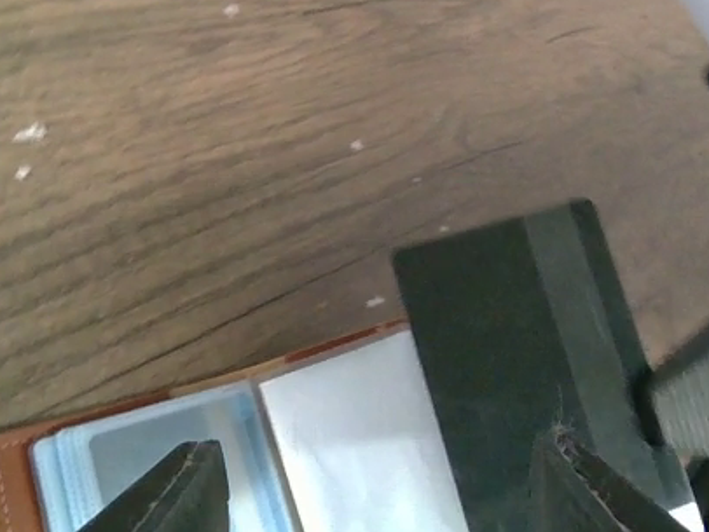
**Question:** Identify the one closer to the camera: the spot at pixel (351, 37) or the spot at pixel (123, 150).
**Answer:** Should be the spot at pixel (123, 150).

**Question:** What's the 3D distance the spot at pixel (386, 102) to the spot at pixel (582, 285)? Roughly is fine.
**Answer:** My estimate is 21 cm.

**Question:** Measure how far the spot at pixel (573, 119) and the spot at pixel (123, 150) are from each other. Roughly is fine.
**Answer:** About 29 cm.

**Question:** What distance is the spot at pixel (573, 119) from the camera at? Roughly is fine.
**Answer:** Roughly 43 cm.

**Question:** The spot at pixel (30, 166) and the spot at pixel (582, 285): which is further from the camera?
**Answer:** the spot at pixel (30, 166)

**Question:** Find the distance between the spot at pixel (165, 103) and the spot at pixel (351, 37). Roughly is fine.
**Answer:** I'd say 12 cm.

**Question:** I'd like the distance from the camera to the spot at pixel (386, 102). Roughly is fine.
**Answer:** About 35 cm from the camera.

